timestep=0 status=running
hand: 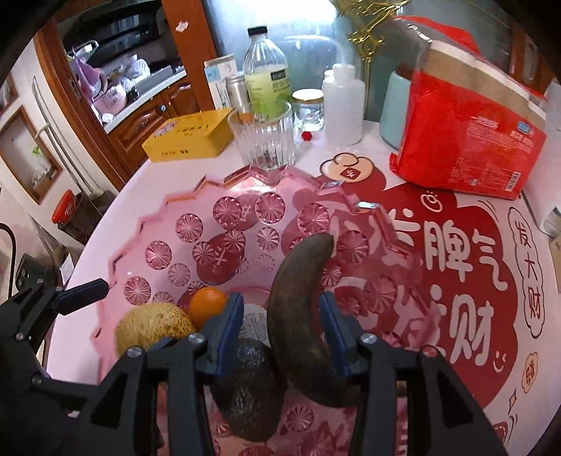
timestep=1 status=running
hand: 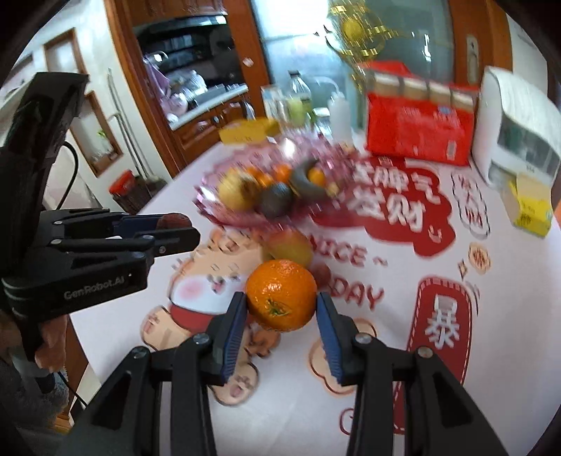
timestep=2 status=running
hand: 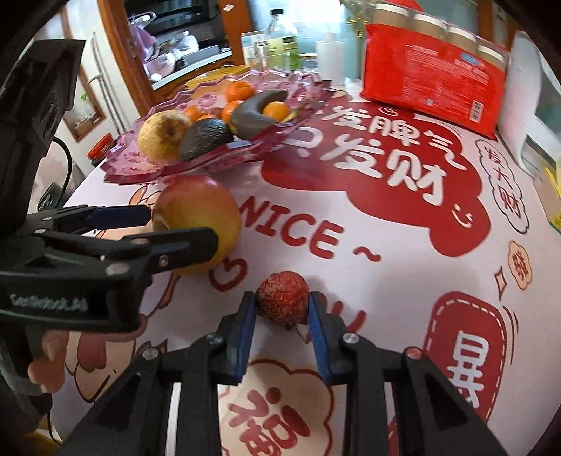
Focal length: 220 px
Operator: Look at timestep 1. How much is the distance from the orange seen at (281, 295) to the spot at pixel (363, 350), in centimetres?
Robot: 5.2 centimeters
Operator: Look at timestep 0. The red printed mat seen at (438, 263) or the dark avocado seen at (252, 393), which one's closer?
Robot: the dark avocado
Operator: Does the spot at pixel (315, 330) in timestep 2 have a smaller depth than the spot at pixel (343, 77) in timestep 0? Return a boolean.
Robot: true
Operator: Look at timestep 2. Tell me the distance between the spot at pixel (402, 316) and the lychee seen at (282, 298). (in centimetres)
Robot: 8.3 centimeters
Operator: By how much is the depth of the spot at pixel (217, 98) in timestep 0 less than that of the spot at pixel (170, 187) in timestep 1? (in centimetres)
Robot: 18.1 centimeters
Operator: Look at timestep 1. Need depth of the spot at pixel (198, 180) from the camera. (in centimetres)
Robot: 52.6 centimeters
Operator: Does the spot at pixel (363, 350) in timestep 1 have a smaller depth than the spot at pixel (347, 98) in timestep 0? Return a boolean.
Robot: true
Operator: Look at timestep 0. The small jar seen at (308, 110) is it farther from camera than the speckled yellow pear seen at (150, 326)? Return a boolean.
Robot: true
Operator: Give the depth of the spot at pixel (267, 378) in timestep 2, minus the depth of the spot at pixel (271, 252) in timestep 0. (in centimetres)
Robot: -9.7 centimeters
